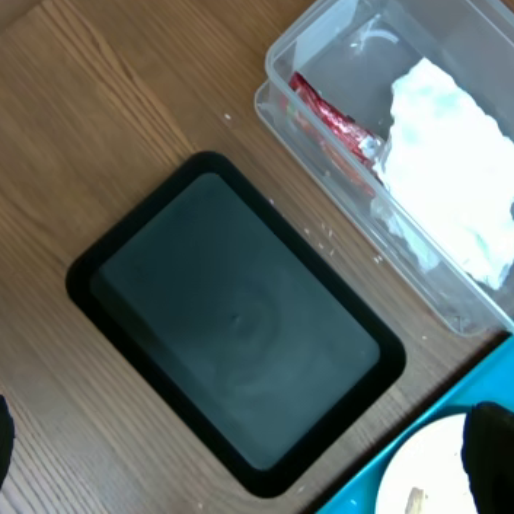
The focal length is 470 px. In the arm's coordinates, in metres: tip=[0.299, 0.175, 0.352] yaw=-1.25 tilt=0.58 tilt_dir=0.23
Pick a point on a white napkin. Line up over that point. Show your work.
White napkin: pixel (457, 172)
Spot straight below the gripper: (216, 334)
Error right in the picture ≈ 0.225 m
Error up in the picture ≈ 0.154 m
Picture right, in the arm's axes = (cos(yaw), sin(yaw)) = (cos(-1.25), sin(-1.25)) = (0.315, -0.949)
Picture up, in the arm's axes = (-sin(yaw), cos(yaw)) = (0.949, 0.315)
Move = error right × picture right + error up × picture up = 0.225 × (0.315, -0.949) + 0.154 × (0.949, 0.315) = (0.217, -0.165) m
New position = tip + move = (0.299, 0.175) + (0.217, -0.165) = (0.516, 0.010) m
Distance to move = √(0.217² + (-0.165)²) = 0.273 m
Lined up before moving (within 0.02 m)? 0.273 ≥ 0.02, so no
